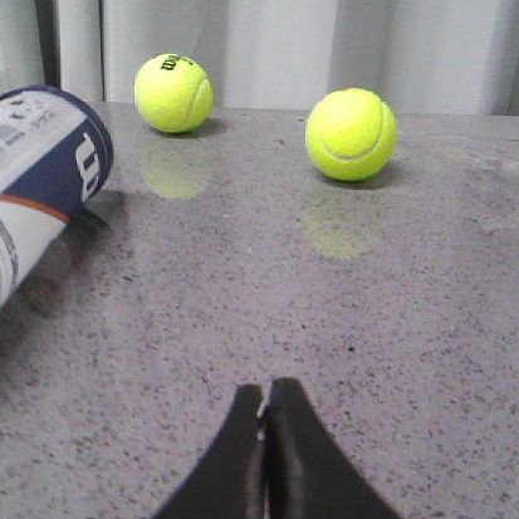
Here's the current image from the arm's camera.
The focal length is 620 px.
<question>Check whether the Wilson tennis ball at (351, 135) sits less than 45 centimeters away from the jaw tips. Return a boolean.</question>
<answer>true</answer>
